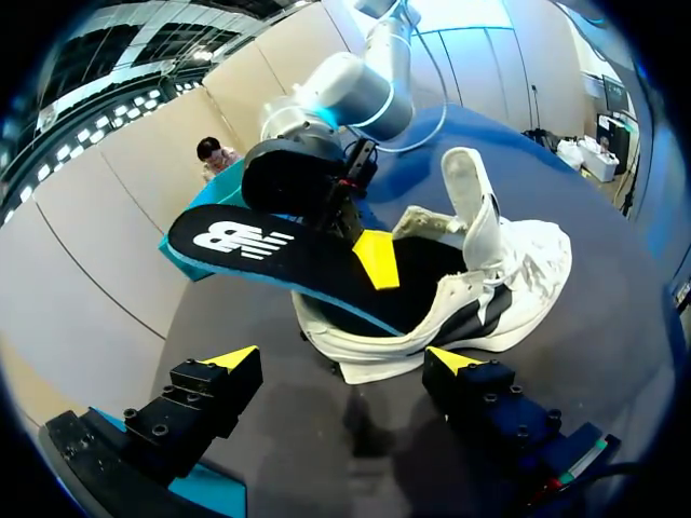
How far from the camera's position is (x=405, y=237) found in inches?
7.00

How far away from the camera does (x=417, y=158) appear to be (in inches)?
18.39

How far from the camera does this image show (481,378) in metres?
0.064

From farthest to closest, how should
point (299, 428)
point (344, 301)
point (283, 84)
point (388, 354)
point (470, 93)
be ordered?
point (283, 84) → point (470, 93) → point (299, 428) → point (388, 354) → point (344, 301)

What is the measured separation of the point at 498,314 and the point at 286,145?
224 millimetres

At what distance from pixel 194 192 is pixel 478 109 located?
2949 mm

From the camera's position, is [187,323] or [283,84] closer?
[187,323]

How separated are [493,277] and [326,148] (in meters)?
0.193

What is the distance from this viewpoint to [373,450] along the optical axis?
158 millimetres

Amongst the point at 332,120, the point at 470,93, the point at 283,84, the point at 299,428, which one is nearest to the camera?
the point at 299,428

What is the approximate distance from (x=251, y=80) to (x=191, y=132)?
861 mm

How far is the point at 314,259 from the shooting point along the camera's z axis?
14.3cm

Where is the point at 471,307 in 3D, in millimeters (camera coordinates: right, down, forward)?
(91, 30, 143)

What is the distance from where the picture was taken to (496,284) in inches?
5.37

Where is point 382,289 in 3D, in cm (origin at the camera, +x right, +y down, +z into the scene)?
(2.6, 1.6, 14.8)

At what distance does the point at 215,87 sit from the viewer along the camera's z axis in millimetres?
1691

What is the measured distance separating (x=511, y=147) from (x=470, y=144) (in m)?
0.106

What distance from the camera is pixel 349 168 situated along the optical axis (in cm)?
17.8

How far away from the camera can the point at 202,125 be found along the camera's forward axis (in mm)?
1878

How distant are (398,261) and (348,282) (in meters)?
0.051

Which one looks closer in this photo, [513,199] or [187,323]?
[513,199]

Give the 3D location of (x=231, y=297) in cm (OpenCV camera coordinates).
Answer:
(-21.4, 6.2, 39.8)

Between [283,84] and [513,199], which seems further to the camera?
[283,84]
